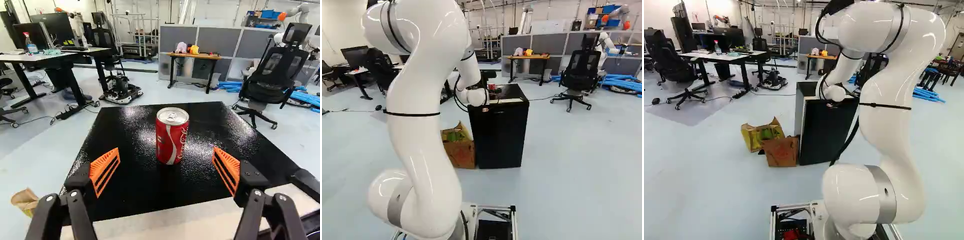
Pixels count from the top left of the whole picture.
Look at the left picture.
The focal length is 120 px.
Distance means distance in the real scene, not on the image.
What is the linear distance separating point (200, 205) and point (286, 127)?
2339 millimetres

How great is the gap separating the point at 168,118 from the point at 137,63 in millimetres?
5175

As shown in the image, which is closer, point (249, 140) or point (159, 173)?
point (159, 173)

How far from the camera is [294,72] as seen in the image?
4.130 feet

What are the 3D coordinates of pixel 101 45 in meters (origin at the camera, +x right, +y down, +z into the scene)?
(-1.118, -1.413, 2.103)

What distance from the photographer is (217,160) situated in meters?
0.166

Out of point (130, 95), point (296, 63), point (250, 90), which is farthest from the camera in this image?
point (130, 95)

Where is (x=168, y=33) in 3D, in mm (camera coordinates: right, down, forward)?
(76, -1957, 2523)

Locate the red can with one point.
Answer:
(171, 137)

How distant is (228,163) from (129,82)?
3272mm

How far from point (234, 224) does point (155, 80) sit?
3.347 meters

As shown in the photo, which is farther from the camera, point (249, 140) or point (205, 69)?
point (205, 69)

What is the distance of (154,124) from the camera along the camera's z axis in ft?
1.159

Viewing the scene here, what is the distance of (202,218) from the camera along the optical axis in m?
0.173

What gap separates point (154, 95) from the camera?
8.049 feet

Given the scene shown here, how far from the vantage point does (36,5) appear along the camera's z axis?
14.526 feet

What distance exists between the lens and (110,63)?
2.481 meters

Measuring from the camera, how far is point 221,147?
28.7 centimetres
